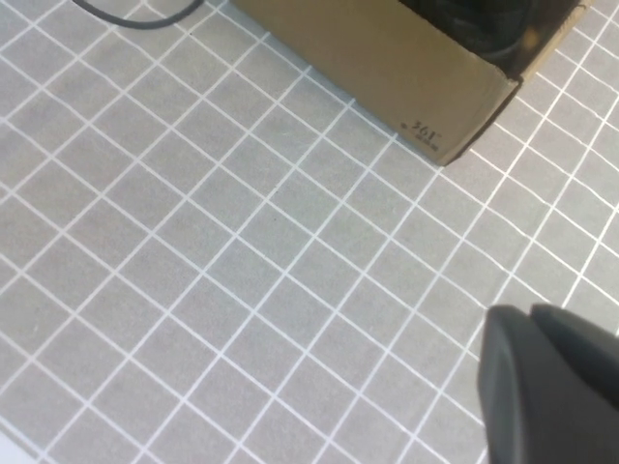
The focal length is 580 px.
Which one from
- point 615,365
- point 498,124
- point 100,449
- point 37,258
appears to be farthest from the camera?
point 498,124

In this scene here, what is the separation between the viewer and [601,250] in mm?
494

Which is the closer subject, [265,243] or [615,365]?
[615,365]

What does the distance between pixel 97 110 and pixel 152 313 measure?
0.557 ft

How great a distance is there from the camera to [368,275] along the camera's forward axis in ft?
1.48

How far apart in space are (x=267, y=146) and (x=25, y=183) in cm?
18.3

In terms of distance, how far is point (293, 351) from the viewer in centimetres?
42.0

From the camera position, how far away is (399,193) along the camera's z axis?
0.48m

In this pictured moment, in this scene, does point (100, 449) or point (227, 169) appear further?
point (227, 169)

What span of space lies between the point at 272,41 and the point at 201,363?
0.28m

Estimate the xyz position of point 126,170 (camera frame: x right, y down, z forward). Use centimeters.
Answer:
(-13.4, -5.2, 44.7)

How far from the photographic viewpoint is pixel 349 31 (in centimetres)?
45.3

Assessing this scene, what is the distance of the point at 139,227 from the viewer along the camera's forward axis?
433mm

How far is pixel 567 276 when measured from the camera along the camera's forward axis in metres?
0.48

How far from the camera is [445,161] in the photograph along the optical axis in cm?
49.0

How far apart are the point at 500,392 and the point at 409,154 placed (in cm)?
40.4

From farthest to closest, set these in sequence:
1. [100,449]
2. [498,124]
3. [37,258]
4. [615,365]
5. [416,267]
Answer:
1. [498,124]
2. [416,267]
3. [37,258]
4. [100,449]
5. [615,365]

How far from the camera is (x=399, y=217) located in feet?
1.55

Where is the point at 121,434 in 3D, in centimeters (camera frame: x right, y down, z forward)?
(-11.7, 12.8, 38.2)

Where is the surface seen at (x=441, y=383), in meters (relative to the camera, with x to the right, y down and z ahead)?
(0.103, 0.106, 0.430)

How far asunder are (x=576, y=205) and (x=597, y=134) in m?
0.08

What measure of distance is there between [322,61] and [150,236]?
0.686 feet
